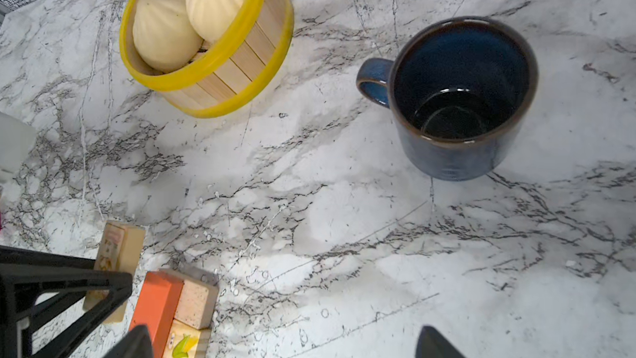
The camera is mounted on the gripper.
In the photo, does the blue mug at 462,98 lie right or left of the orange block at 156,308?
Answer: right
For the gripper to avoid the blue mug at 462,98, is the correct image-space direction down or up?
Answer: down
In this photo, would you say the blue mug at 462,98 is down or up from the orange block at 156,308?
Answer: up
